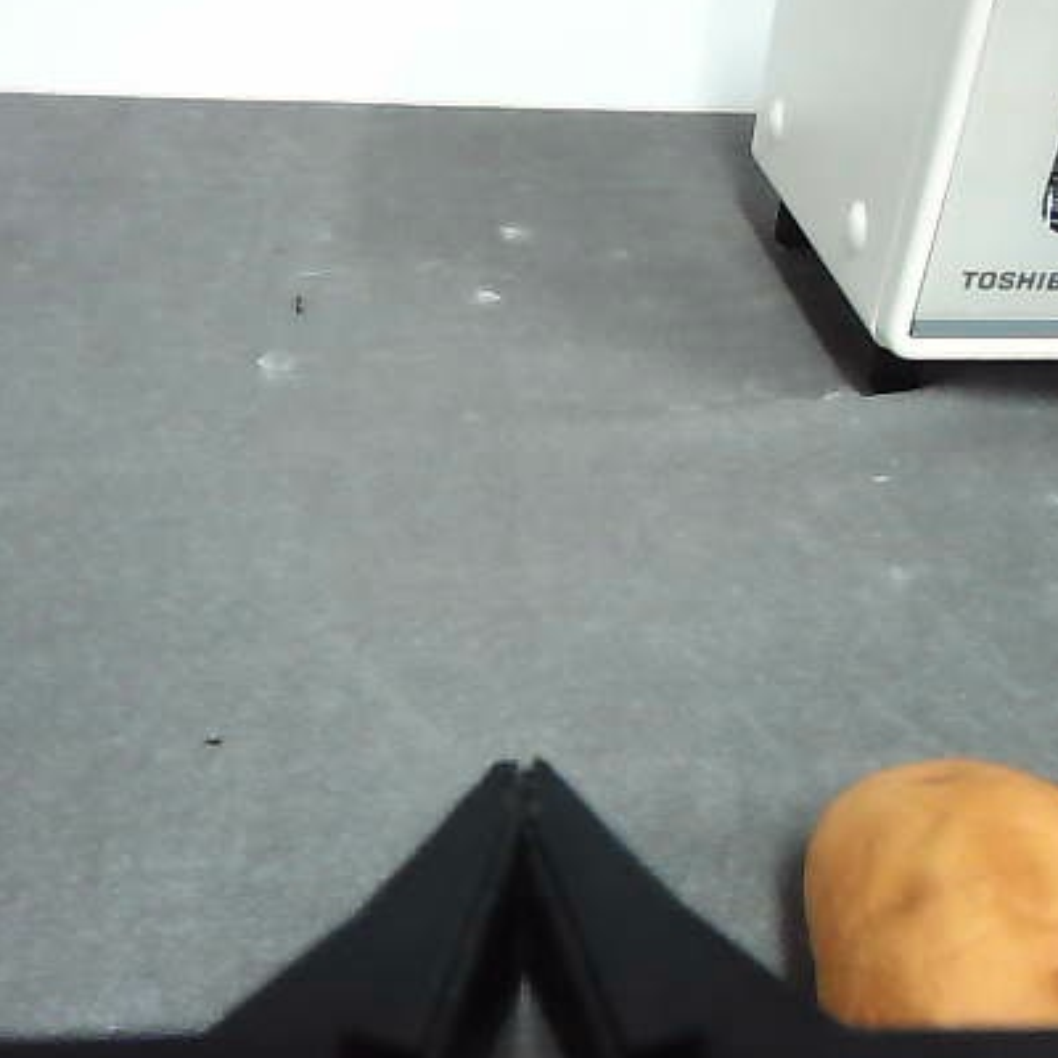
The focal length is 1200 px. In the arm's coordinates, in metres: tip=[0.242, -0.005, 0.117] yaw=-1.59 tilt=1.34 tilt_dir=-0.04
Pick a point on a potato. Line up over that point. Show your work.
Potato: pixel (1003, 900)
Spot straight below the gripper: below the image
Offset right in the image ≈ 0.076 m
Offset up in the image ≈ 0.038 m
Image right, in the arm's axes = (cos(yaw), sin(yaw)) = (cos(-1.59), sin(-1.59)) = (-0.019, -1.000)
Image up, in the arm's axes = (-sin(yaw), cos(yaw)) = (1.000, -0.019)
Move = offset right · image right + offset up · image up = 0.076 · (-0.019, -1.000) + 0.038 · (1.000, -0.019) = (0.037, -0.077) m
Target = tip + move = (0.242, -0.005) + (0.037, -0.077) = (0.279, -0.082) m
Distance to move = √(0.037² + (-0.077)²) = 0.085 m
Lined up already (within 0.02 m)? 0.085 ≥ 0.02, so no
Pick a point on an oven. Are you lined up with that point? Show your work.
Oven: pixel (1032, 165)
Spot straight below the gripper: below the image
Offset right in the image ≈ 0.160 m
Offset up in the image ≈ 0.293 m
Image right, in the arm's axes = (cos(yaw), sin(yaw)) = (cos(-1.59), sin(-1.59)) = (-0.019, -1.000)
Image up, in the arm's axes = (-sin(yaw), cos(yaw)) = (1.000, -0.019)
Move = offset right · image right + offset up · image up = 0.160 · (-0.019, -1.000) + 0.293 · (1.000, -0.019) = (0.290, -0.166) m
Target = tip + move = (0.242, -0.005) + (0.290, -0.166) = (0.532, -0.171) m
Distance to move = √(0.290² + (-0.166)²) = 0.334 m
Lined up (within 0.02 m)? 0.334 ≥ 0.02, so no
